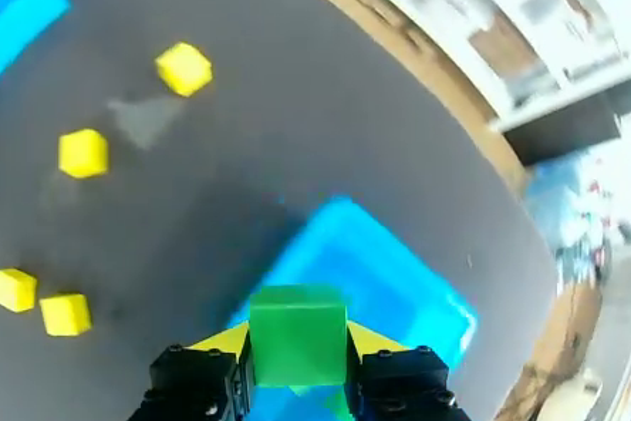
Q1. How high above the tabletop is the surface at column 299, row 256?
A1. 69mm

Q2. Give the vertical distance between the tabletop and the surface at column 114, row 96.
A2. 0mm

